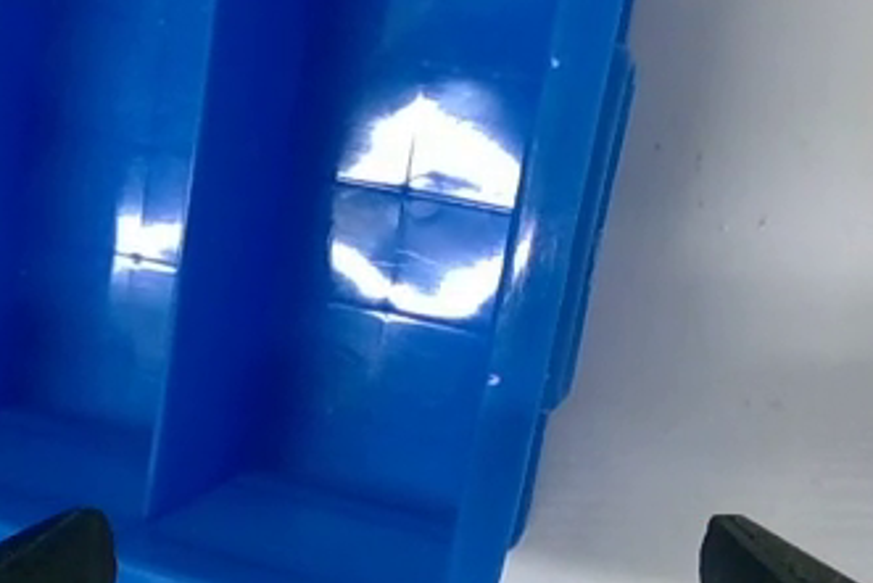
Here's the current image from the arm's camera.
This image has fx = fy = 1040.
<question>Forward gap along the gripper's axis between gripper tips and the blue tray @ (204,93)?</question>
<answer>4.9 inches.</answer>
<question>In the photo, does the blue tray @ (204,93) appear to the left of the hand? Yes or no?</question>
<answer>Yes.</answer>
